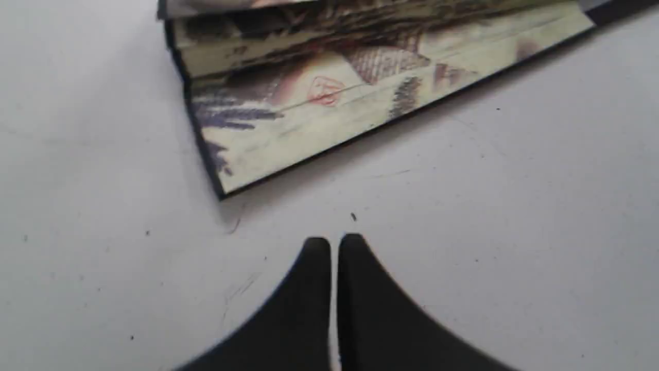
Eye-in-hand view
camera depth of the spot at (534, 144) ... 221 mm
depth at the spot at (111, 172) ... 214 mm
the spot at (252, 165) depth ... 216 mm
the spot at (475, 323) vs the spot at (25, 52) nearer camera ... the spot at (475, 323)
the spot at (111, 172) ↔ the spot at (252, 165) distance ... 64 mm
Euclidean distance the spot at (475, 323) to the spot at (534, 144) ... 88 mm
